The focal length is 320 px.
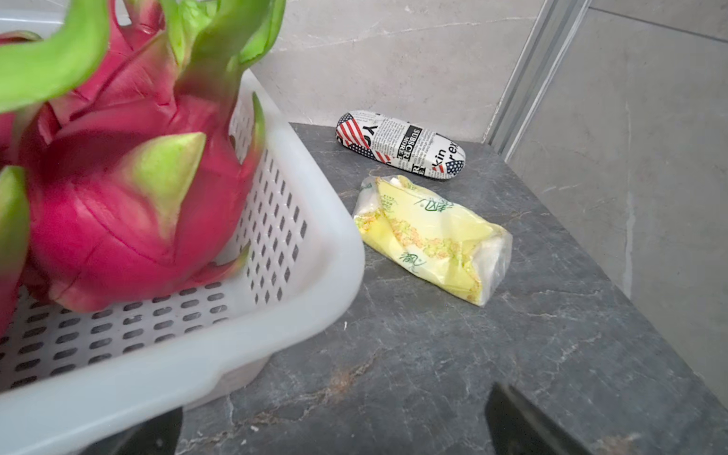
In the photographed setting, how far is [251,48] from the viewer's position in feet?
0.499

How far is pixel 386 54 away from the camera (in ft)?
1.399

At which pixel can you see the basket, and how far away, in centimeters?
(150,374), 8.0 centimeters

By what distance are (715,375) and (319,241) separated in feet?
1.293

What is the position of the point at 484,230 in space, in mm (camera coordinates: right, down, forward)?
(94, 1, 262)

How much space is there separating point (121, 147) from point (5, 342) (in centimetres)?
13.3

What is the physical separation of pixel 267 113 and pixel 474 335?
0.200 metres

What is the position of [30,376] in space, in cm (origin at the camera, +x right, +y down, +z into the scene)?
(-16.8, 7.0, 14.9)

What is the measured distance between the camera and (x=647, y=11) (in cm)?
36.9

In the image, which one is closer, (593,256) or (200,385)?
(200,385)

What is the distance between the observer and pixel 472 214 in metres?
0.263

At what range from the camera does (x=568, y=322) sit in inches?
10.60

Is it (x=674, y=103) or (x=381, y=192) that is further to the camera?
(x=674, y=103)

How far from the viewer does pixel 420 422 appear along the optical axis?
18.5 cm

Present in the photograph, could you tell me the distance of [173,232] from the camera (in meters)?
0.130

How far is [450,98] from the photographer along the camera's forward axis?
18.97 inches

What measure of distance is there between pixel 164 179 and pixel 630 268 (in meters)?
0.460
